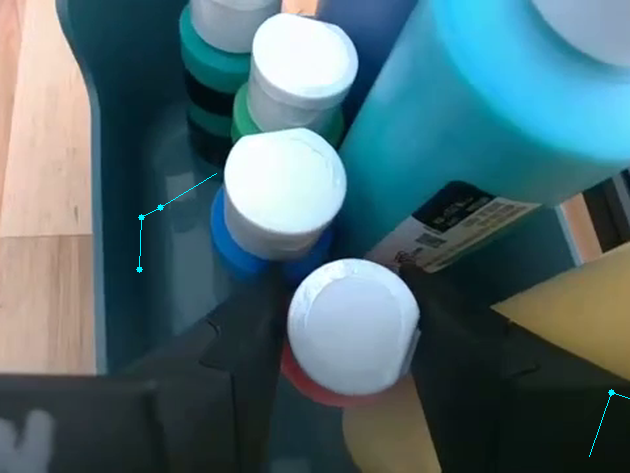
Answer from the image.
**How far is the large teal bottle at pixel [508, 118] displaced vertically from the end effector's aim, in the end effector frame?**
2.0 inches up

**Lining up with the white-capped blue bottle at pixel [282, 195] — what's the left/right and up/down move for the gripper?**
0.6 inches to the left / 1.2 inches up

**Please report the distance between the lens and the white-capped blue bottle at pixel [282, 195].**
about 3.7 inches

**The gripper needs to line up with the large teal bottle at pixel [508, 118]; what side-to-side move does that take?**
0.8 inches to the right

